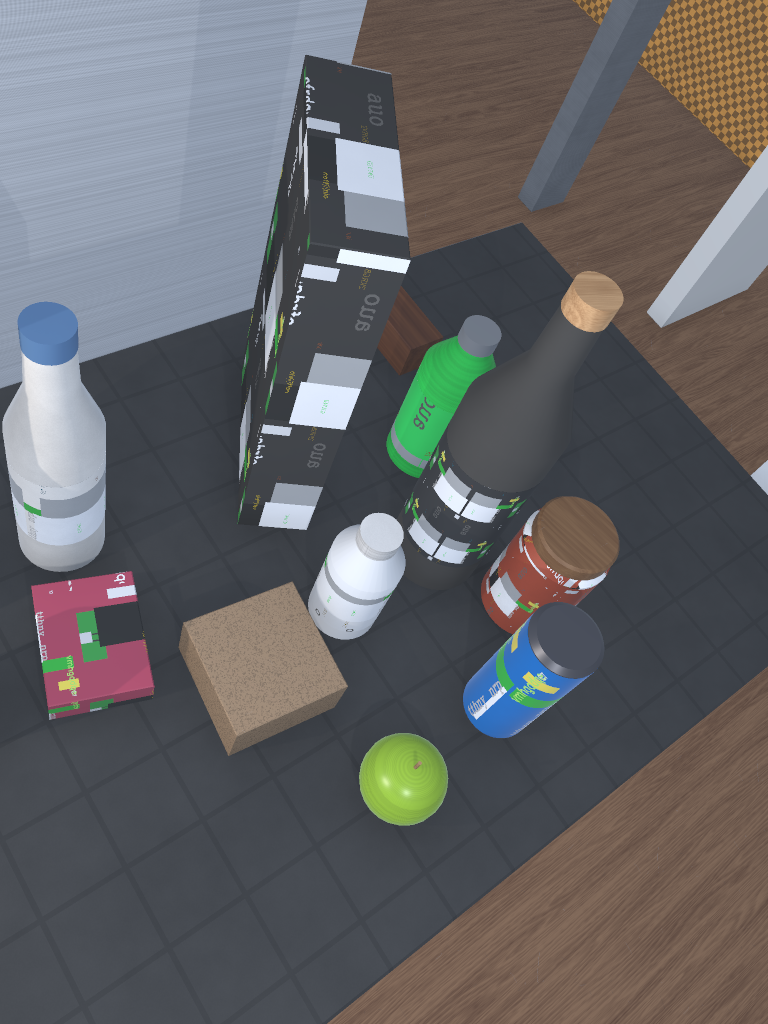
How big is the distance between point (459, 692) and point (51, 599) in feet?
0.995

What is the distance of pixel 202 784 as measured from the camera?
0.600 meters

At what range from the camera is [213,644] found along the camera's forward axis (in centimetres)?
60.4

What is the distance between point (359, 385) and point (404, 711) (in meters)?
0.249

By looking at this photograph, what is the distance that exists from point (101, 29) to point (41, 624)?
2.106 feet

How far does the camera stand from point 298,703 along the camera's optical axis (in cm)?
59.8

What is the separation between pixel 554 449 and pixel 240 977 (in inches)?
14.96

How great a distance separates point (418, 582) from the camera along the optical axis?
2.363 feet

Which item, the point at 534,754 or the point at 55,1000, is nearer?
the point at 55,1000

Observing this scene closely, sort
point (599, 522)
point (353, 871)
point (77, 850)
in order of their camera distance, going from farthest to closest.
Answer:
1. point (599, 522)
2. point (353, 871)
3. point (77, 850)

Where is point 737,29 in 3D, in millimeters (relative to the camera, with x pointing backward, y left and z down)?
(-2837, -1117, -1525)

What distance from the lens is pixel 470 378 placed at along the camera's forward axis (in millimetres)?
681

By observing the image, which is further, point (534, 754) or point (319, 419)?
point (534, 754)

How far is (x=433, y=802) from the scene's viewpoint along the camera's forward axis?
1.929 ft

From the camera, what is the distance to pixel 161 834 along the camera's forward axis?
57.7 cm

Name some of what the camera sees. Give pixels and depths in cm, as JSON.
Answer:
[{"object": "bottle", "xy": [440, 392], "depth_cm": 68.9}]

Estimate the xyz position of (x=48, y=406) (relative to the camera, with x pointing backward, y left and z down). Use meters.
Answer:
(-0.509, 0.190, -0.060)

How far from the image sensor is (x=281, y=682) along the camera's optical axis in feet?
1.977
